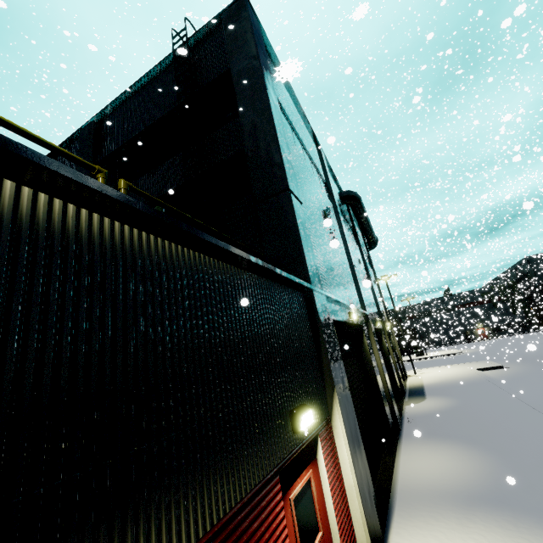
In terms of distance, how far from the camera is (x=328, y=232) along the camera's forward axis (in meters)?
11.1

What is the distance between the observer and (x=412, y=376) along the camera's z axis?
25.4 meters

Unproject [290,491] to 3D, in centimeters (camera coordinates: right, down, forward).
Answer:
(24, 277, 342)

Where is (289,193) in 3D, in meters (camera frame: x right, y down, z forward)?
(0.44, -1.89, 6.53)

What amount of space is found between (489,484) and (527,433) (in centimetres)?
399

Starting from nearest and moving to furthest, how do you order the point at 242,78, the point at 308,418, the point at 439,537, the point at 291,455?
the point at 291,455
the point at 308,418
the point at 439,537
the point at 242,78

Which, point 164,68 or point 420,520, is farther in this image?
point 164,68

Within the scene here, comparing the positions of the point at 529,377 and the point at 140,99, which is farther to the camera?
the point at 529,377

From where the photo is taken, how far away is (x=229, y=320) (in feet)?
10.3

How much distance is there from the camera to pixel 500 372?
20828 millimetres

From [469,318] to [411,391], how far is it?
5844cm

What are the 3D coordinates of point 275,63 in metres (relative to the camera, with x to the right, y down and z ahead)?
(0.15, -8.45, 11.01)

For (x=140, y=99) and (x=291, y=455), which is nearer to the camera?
(x=291, y=455)

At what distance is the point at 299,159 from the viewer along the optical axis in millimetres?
10070

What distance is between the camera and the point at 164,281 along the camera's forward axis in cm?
243

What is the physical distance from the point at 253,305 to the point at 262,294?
0.39 meters

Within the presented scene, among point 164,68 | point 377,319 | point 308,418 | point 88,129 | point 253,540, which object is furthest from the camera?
point 377,319

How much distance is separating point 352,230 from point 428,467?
1688 centimetres

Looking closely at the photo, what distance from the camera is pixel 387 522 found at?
5711 millimetres

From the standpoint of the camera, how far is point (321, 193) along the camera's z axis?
12.3 metres

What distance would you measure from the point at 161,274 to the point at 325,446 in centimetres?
400

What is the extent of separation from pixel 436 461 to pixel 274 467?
25.2 ft

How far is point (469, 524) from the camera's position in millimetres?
5211
